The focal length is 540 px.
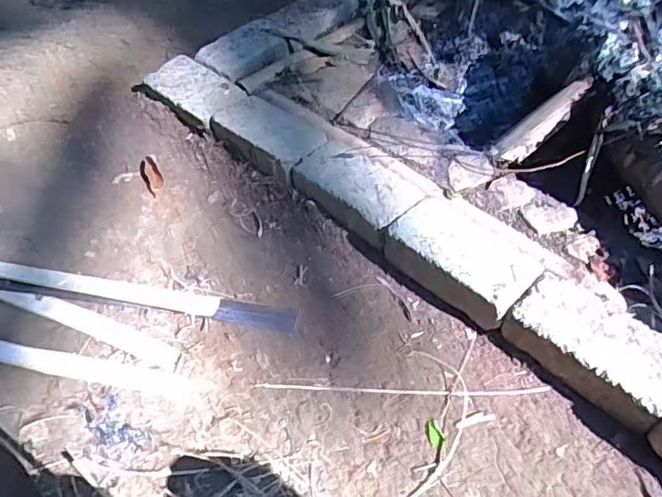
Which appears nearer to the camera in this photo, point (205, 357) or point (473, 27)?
point (205, 357)

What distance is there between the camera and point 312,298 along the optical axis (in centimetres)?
82.1

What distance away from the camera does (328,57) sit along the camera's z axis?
1157 millimetres

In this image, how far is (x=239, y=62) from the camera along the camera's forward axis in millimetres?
1120

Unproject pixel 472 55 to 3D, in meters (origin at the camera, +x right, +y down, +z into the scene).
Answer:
(0.326, -0.446, 1.246)

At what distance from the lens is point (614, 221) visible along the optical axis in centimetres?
90.0

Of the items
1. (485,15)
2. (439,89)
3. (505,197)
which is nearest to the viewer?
(505,197)

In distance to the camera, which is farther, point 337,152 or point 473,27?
point 473,27

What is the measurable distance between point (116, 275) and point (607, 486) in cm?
73.5

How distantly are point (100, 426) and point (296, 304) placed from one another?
0.302m

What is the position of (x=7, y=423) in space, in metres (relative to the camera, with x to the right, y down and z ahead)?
(-0.410, 0.221, 0.699)

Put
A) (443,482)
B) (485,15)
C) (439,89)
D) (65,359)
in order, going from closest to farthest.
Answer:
(443,482), (65,359), (439,89), (485,15)

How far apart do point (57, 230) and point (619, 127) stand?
922 mm

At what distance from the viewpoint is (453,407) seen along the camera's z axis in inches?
27.36

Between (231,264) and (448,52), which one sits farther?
(448,52)

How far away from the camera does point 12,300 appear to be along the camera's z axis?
82.0 cm

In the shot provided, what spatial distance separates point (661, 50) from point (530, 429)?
734 millimetres

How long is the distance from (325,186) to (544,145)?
15.74 inches

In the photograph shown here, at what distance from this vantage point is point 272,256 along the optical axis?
0.876 meters

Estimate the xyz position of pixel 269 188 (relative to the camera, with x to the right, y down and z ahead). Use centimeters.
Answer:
(-10.8, -10.5, 95.5)

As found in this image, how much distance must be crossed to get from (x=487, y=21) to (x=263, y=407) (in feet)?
3.511

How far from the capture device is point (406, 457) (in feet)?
2.160

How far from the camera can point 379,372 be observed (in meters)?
0.736
